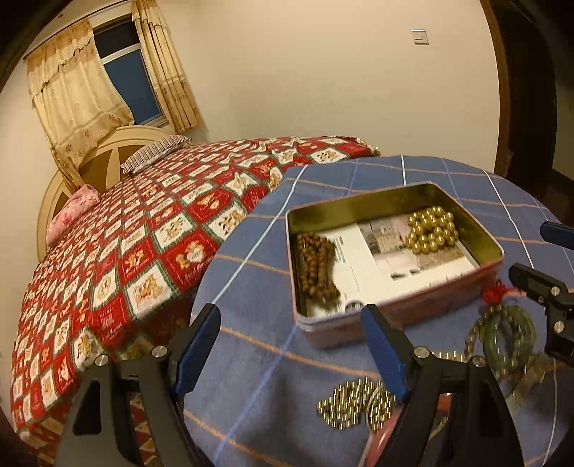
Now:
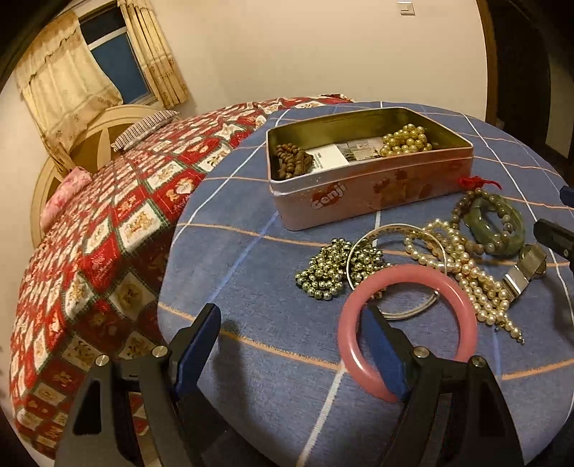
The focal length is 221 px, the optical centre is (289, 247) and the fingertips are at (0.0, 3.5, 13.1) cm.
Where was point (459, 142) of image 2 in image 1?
[488, 242]
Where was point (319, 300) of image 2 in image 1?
[335, 429]
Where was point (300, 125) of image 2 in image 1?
[321, 205]
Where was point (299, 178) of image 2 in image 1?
[326, 317]
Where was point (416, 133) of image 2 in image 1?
[445, 220]
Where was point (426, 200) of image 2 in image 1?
[448, 315]
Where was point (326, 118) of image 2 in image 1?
[350, 198]
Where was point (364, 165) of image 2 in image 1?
[395, 302]
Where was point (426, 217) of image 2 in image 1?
[446, 340]
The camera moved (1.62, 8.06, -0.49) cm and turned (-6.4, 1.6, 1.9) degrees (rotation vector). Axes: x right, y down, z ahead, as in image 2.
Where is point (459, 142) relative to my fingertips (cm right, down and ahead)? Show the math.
Match in image 1: (488, 242)
Lens distortion: too large to triangulate
Depth by eye: about 15.7 cm
Right of the camera: about 17.5 cm
Down from the camera: about -10.8 cm
From the fingertips = (right, down, depth) - fingertips = (17.5, -10.8, 15.7) - (0.0, 3.5, 13.1) = (17.5, -14.3, 2.6) cm
Would closing now pinch that exact spot? no
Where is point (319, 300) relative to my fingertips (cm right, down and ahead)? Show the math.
Match in image 1: (335, 429)
Lens distortion: too large to triangulate
Depth by eye: about 13.2 cm
Right of the camera = (x - centre x) * depth / focal length = (319 - 289) * 13.2 / 221 = 1.8 cm
Down from the camera = (y - centre y) * depth / focal length = (300 - 247) * 13.2 / 221 = 3.2 cm
From the fingertips = (right, down, depth) - fingertips = (1.8, 3.2, 13.2) - (0.0, 3.5, 13.1) = (1.8, -0.3, 0.1) cm
Would closing now pinch that exact spot? yes
